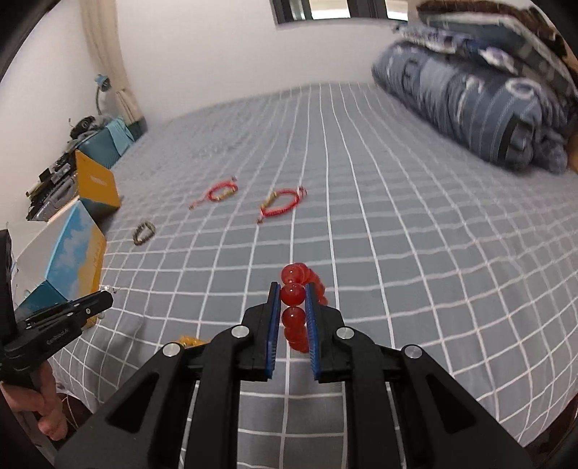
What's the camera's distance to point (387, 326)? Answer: From the viewpoint of this photo, point (387, 326) is 185mm away.
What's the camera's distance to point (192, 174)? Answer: From the viewpoint of this photo, point (192, 174) is 537mm away.
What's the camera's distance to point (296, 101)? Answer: From the viewpoint of this photo, point (296, 101) is 868mm away.
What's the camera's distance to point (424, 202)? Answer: From the viewpoint of this photo, point (424, 202) is 297mm away.
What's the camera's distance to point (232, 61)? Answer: From the viewpoint of this photo, point (232, 61) is 882mm away.
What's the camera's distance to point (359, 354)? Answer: From the viewpoint of this photo, point (359, 354) is 63mm away.
